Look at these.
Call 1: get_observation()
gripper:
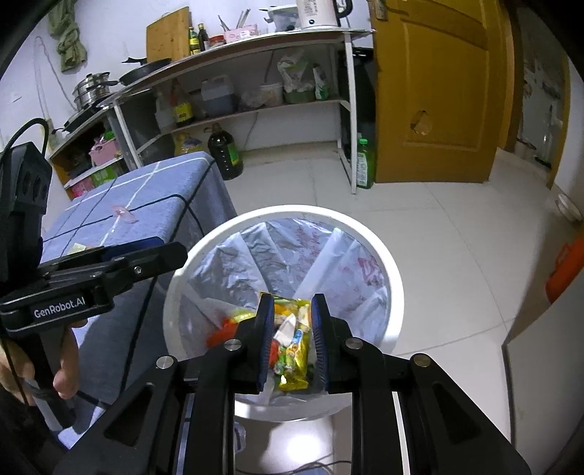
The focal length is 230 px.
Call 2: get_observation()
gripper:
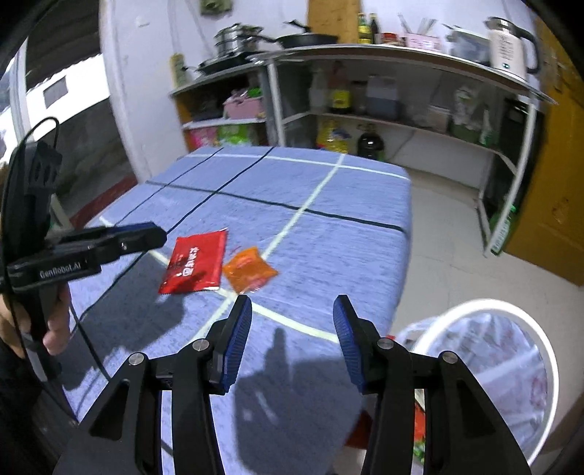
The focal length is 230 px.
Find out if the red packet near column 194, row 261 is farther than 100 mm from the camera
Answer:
yep
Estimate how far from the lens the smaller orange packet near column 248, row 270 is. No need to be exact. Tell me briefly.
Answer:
Roughly 223 mm.
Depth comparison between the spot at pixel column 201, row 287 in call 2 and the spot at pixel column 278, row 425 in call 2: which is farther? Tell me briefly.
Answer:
The spot at pixel column 201, row 287 in call 2, it's more distant.
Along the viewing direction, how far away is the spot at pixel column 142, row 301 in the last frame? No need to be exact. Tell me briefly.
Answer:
210 mm or so.
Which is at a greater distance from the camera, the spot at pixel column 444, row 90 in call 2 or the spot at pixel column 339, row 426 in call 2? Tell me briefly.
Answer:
The spot at pixel column 444, row 90 in call 2 sits farther back.
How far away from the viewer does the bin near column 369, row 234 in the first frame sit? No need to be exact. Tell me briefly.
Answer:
Looks like 234 mm.
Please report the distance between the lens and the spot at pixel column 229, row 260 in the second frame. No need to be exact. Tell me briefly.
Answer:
Depth: 241 mm.
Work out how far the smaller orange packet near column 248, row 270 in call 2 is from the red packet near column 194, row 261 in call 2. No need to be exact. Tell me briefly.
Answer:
Best guess: 75 mm.
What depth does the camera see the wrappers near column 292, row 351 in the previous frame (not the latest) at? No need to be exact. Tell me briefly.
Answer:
252 mm or so.
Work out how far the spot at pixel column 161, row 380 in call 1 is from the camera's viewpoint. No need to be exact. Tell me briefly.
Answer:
Its depth is about 54 mm.
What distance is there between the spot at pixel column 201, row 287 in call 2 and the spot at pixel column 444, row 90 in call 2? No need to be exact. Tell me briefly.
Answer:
That's roughly 1256 mm.
